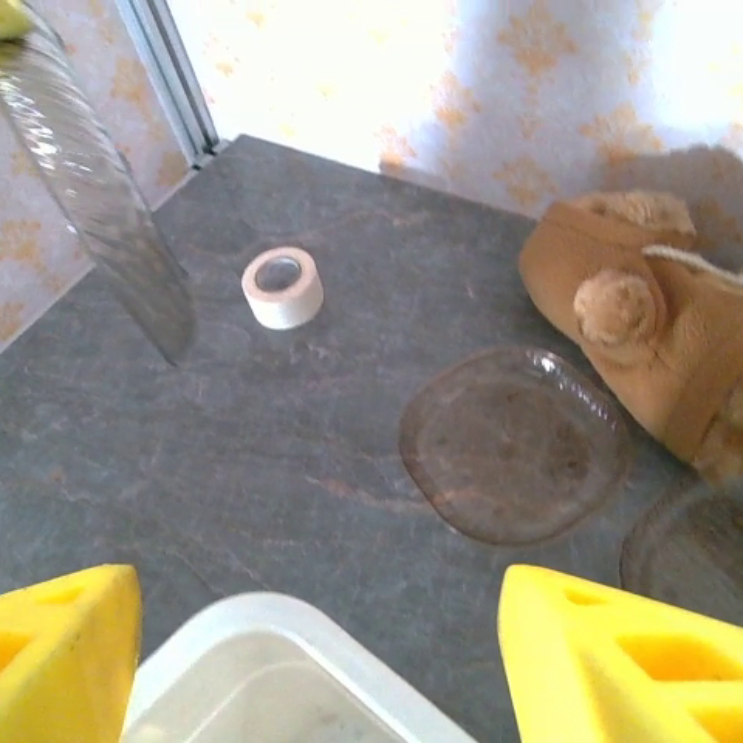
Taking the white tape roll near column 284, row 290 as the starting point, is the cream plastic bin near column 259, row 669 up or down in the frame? Down.
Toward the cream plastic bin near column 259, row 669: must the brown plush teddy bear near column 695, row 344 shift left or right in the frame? Left.
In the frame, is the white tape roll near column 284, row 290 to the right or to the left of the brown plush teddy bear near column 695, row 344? Left.
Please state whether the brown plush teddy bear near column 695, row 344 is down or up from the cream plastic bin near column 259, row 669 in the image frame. Up.
